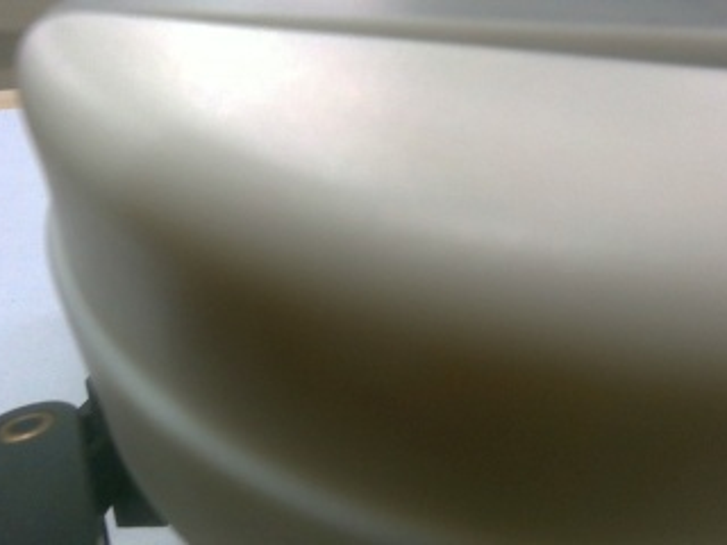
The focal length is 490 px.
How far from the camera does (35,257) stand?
0.191 metres

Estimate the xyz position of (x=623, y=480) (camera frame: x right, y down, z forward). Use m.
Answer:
(0.030, 0.024, 0.055)

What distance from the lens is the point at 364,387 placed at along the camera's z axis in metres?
0.062

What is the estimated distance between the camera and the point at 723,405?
0.194 ft

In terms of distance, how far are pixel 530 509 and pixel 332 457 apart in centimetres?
2.3

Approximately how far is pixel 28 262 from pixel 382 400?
0.182 m

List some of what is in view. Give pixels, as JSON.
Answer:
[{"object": "white lid", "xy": [469, 228]}]

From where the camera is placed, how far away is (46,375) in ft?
0.493

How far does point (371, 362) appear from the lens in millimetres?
63

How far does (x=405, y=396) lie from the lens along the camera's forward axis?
0.060 meters

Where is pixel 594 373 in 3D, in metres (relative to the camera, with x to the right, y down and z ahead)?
(0.029, 0.013, 0.060)

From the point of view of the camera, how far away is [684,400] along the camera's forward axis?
59mm

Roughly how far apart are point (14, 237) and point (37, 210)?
19 millimetres

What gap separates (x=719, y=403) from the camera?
0.194 ft
